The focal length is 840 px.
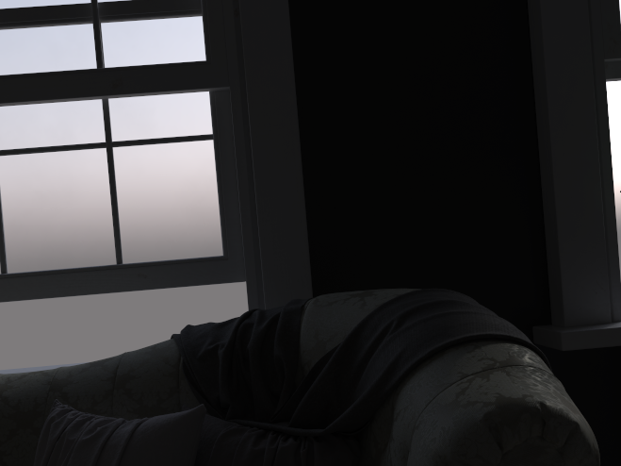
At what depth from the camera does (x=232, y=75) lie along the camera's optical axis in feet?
10.2

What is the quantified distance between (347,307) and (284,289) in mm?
725

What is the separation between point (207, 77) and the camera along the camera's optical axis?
3100 millimetres

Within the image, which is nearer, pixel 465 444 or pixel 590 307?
pixel 465 444

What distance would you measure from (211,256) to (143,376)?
74 centimetres

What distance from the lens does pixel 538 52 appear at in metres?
3.22

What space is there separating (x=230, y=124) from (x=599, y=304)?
1.54 metres

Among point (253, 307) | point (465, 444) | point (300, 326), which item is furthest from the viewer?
point (253, 307)

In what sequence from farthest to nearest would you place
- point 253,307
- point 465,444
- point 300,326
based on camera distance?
point 253,307 → point 300,326 → point 465,444

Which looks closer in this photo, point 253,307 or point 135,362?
point 135,362

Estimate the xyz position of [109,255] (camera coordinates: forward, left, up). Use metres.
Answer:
(3.12, 0.75, -0.08)

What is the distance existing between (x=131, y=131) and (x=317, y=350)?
1293mm

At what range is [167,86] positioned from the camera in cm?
309

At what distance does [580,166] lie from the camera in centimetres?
316

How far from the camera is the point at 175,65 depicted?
3097 millimetres

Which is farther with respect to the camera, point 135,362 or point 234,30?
point 234,30

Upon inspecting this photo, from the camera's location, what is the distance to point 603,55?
321cm

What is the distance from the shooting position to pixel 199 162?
3.16 meters

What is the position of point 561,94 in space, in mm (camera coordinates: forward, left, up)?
(3165, -930, 510)

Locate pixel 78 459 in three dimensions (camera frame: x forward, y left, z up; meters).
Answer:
(2.15, 0.61, -0.59)

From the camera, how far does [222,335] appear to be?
2.55 m

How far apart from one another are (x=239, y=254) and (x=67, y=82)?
883mm

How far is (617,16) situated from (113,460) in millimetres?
2441
